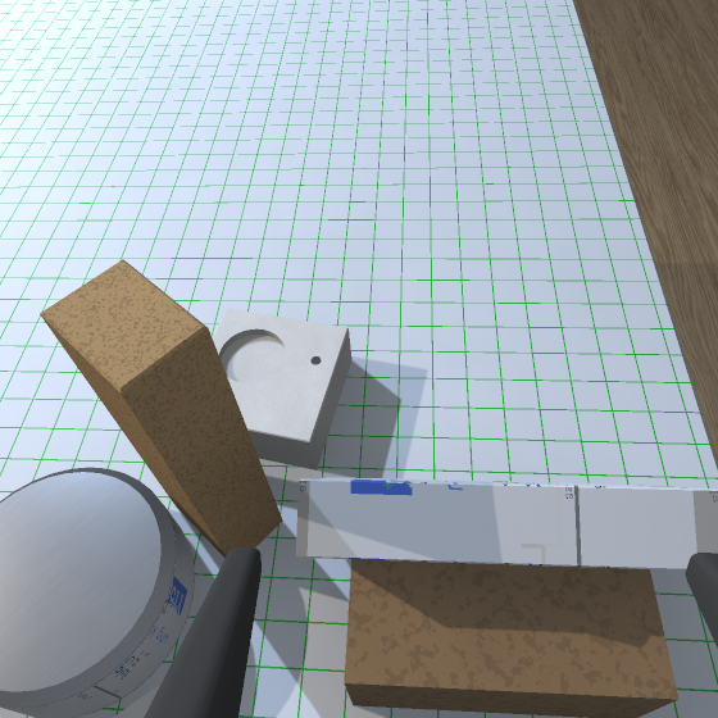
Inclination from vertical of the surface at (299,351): 90°
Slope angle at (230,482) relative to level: 90°
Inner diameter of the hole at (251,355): 3.1 centimetres
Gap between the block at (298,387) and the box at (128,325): 0.7 centimetres
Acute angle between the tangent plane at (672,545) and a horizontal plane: 26°
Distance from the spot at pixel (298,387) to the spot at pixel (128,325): 11.9 centimetres
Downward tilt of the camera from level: 53°
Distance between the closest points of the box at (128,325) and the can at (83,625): 0.4 centimetres
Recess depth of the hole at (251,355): 0.4 centimetres
